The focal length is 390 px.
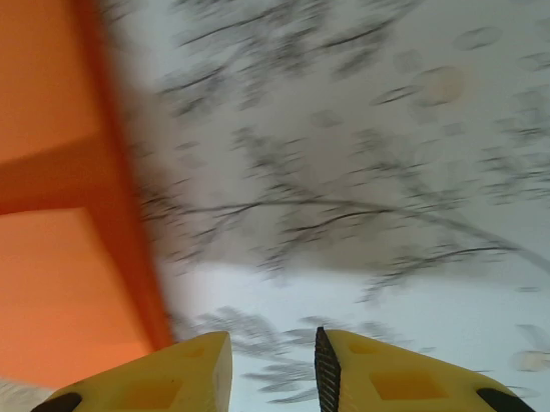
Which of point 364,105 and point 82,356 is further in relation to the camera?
point 82,356

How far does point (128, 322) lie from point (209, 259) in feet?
0.12

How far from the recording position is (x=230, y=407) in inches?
5.35

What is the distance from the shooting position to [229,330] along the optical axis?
0.12m

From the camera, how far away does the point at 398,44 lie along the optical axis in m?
0.09

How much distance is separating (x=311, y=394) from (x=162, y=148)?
0.09m

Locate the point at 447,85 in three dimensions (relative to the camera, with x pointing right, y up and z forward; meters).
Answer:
(0.043, 0.030, 0.096)

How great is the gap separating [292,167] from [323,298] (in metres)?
0.04

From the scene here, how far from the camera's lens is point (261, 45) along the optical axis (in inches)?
3.78

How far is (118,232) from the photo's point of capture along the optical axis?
115 mm

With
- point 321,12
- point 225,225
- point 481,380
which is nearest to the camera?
point 481,380

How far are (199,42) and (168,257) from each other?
0.06 metres

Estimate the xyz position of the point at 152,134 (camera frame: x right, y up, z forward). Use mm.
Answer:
(-33, 19, 105)

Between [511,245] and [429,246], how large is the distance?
0.073 feet

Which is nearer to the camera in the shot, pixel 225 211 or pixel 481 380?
pixel 481 380

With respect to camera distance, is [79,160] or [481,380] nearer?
[481,380]

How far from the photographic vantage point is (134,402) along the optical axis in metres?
0.07

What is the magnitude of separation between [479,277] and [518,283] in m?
0.01

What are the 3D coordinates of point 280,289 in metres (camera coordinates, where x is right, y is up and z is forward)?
(0.001, -0.025, 0.119)

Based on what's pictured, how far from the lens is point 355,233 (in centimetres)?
11.1

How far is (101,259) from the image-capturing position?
11.9cm

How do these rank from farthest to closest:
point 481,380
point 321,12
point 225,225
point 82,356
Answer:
point 82,356 > point 225,225 > point 321,12 > point 481,380

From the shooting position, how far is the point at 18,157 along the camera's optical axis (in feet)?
0.36
